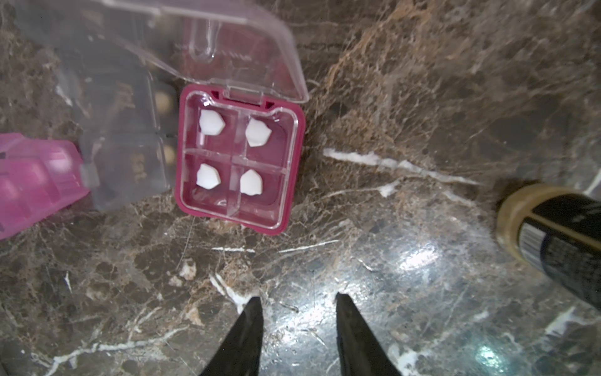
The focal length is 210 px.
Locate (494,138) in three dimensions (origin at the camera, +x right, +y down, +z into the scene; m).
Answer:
(0.101, -0.023, 0.109)

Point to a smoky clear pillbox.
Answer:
[123,130]

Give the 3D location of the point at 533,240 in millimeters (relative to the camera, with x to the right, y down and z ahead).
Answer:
(104, 22, 93)

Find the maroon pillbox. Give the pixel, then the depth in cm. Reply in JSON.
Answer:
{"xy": [238, 169], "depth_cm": 12.3}

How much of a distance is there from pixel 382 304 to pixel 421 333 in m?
0.031

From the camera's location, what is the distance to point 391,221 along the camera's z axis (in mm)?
125

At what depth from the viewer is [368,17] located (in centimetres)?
10.7

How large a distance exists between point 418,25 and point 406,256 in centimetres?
11.6

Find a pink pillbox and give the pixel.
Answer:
(32, 182)

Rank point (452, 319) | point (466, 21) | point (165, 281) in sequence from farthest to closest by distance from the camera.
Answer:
point (165, 281) → point (452, 319) → point (466, 21)

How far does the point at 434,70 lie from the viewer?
0.351 feet

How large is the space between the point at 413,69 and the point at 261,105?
0.261 feet

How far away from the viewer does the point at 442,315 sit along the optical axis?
0.430 ft

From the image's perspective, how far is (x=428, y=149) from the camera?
0.114m

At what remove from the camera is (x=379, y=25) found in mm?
107

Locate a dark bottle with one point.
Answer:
(552, 237)

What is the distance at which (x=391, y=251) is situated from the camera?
0.420ft

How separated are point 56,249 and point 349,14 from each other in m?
0.259

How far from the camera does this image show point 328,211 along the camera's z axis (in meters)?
0.129

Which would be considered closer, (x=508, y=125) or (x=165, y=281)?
(x=508, y=125)

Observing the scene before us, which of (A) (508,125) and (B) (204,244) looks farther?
(B) (204,244)
